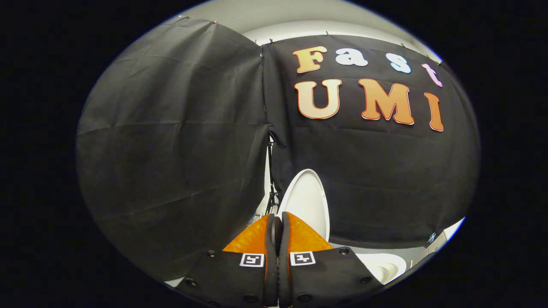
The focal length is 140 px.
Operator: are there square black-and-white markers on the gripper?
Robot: Yes, one on each side.
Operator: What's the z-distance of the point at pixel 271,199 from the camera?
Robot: 1341 millimetres from the camera.
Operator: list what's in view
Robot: Black cloth sheets, colored cutout letters, a white oval object, another white rounded object at the lower right, and a gripper with orange parts and square markers.
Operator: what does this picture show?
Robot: A fisheye view over a closed gripper toward black cloth hangings with "Fast UMI" spelled out in colored letters and a white oval object in front.
